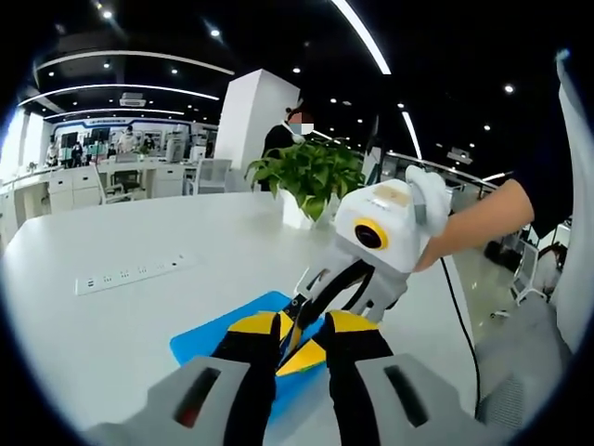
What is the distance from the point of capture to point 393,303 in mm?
138

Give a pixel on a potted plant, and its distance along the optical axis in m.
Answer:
[305,177], 0.587 m

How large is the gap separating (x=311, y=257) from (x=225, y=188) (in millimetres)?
2299

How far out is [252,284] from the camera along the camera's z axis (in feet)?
1.138

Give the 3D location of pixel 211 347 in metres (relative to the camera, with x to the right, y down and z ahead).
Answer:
(-0.106, 0.147, 0.179)

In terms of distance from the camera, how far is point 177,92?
339.8 centimetres

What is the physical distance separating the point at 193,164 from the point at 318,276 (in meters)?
2.769

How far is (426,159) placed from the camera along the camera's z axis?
478.4 centimetres

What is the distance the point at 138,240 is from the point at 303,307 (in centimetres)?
47.3

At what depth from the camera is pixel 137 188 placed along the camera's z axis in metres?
2.381

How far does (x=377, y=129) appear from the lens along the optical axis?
1.649m

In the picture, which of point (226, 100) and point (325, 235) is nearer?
point (325, 235)

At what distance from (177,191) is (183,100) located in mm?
3874

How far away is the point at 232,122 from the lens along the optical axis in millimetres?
3007

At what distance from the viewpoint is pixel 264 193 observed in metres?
1.250

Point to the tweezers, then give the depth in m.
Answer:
(293,330), 0.141 m

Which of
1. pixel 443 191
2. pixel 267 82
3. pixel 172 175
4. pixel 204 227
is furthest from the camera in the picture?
pixel 267 82

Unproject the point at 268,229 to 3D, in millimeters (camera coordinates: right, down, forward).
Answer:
(-107, 18, 645)

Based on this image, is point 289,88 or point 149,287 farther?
point 289,88
